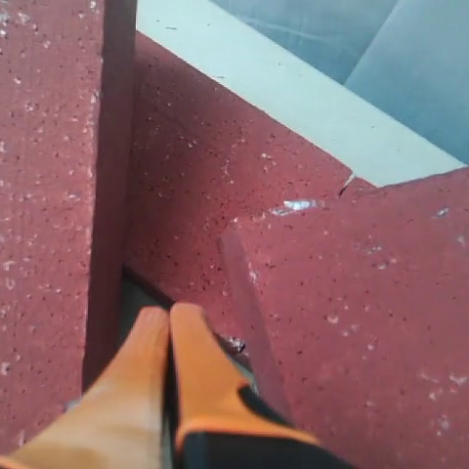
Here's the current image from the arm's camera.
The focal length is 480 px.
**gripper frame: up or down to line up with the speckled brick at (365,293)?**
The gripper should go down.

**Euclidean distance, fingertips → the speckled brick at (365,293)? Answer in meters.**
It's 0.106 meters.

